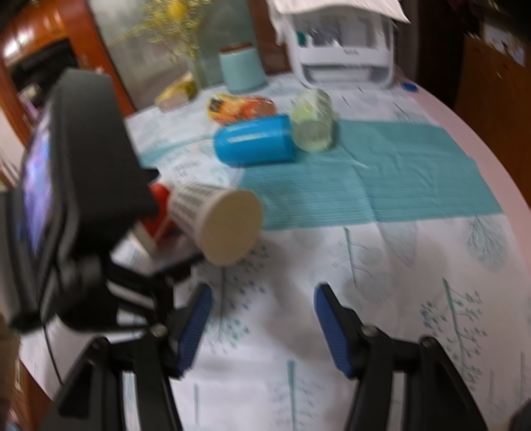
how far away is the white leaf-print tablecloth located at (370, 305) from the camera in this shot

approximately 16.3 centimeters

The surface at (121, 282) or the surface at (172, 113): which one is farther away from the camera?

the surface at (172, 113)

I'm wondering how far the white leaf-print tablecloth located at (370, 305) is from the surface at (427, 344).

approximately 11.1 centimeters

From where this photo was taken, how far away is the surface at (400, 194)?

approximately 23.1 centimeters

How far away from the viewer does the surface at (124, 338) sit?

approximately 17.2 centimeters

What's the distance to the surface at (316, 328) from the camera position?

approximately 16.2 centimeters

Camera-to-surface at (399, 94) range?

approximately 41.8 centimeters

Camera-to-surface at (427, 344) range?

approximately 5.8 centimeters

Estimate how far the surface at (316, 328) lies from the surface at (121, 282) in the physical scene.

approximately 15.2 centimeters

